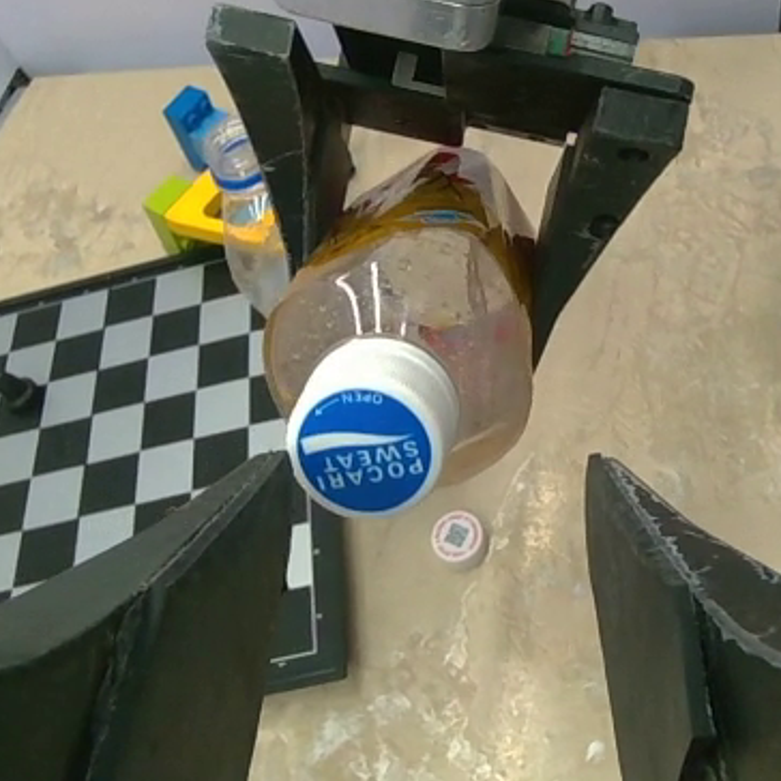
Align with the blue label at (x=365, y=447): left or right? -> left
